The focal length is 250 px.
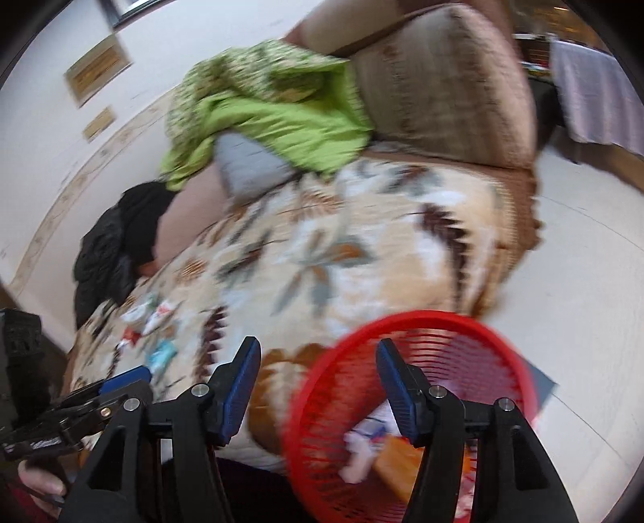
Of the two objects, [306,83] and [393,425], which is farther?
[306,83]

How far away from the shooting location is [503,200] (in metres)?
0.299

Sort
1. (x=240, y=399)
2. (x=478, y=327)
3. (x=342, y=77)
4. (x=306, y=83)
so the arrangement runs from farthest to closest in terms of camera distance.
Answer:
(x=306, y=83) → (x=342, y=77) → (x=478, y=327) → (x=240, y=399)

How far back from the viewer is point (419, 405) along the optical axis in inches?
2.72

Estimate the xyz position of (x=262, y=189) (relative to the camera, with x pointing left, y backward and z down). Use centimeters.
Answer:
(16.0, -67.7, -26.0)

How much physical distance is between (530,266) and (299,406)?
2.349ft

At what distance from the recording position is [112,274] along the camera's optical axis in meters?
0.663

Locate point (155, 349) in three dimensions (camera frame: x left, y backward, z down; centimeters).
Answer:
(31.8, -39.5, 13.9)

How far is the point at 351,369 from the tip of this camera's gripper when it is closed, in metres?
0.122

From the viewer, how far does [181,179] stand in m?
0.752

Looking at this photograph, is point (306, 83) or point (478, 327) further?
point (306, 83)

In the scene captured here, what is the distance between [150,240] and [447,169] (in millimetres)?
907

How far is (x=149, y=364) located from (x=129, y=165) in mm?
945

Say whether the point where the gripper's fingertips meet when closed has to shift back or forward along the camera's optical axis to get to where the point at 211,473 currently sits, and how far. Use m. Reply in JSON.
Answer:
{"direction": "back", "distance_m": 0.086}

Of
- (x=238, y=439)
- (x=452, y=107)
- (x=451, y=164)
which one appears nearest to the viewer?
(x=238, y=439)

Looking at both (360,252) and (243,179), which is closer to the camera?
(360,252)

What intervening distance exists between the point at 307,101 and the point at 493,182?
2.003ft

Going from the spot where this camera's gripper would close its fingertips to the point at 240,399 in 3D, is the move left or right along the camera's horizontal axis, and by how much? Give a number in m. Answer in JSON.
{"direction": "left", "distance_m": 0.031}

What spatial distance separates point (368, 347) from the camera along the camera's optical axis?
0.766ft

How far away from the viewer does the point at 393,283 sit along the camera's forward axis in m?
0.279

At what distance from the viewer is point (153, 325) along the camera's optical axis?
0.440 meters

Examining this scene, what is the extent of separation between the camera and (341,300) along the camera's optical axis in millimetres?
286

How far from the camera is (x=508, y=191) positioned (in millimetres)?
302

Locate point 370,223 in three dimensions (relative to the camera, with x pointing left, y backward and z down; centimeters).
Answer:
(-7.9, -35.9, -8.2)

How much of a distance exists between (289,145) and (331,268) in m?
0.490

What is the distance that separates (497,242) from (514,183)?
12.8 cm

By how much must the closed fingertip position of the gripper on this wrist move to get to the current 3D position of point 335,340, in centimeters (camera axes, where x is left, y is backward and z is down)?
(-1.9, -13.2, 3.0)
